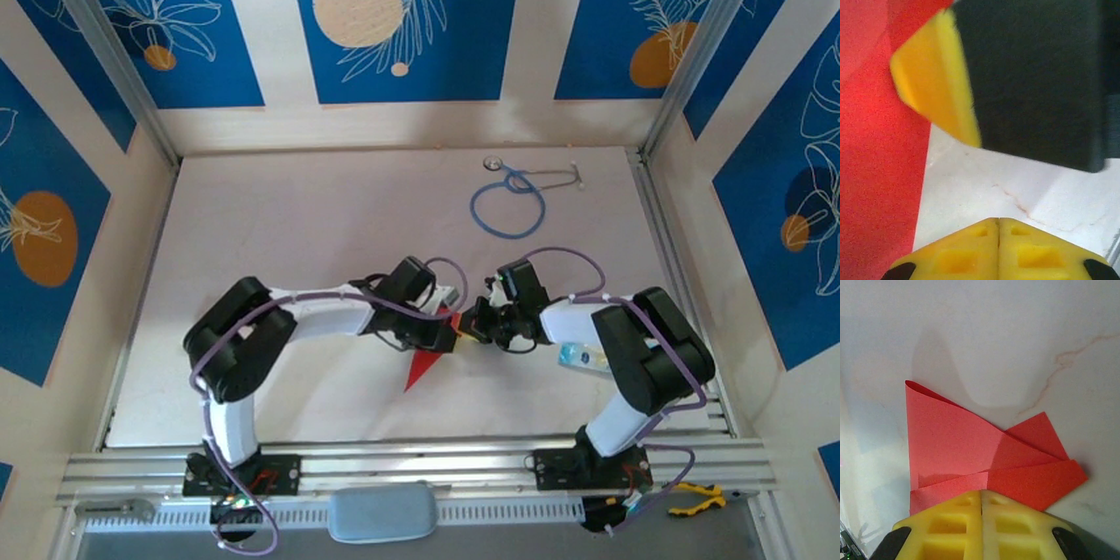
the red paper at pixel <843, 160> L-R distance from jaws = left 5 cm
